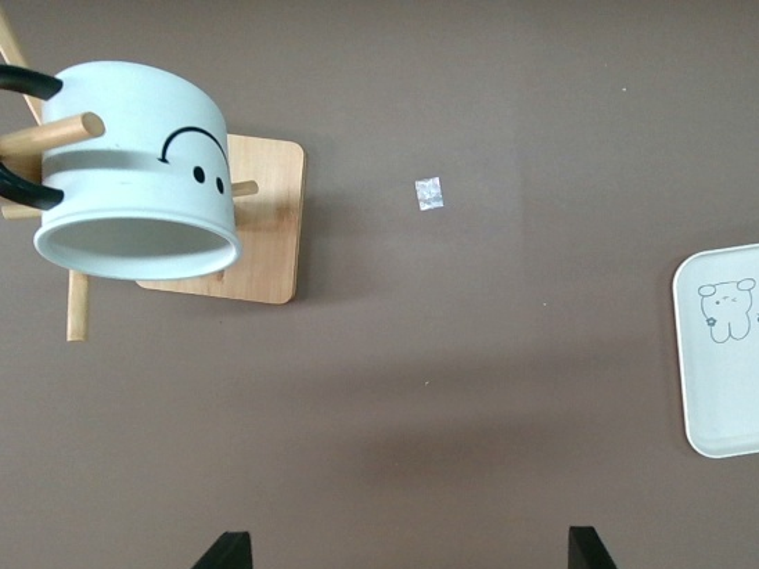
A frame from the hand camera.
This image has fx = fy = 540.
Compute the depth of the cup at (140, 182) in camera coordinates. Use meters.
around 0.251 meters
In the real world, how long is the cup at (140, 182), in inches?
around 4.9 inches
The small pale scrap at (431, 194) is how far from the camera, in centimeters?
around 54.1 centimeters
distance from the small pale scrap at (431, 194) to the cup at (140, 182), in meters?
around 0.325 meters
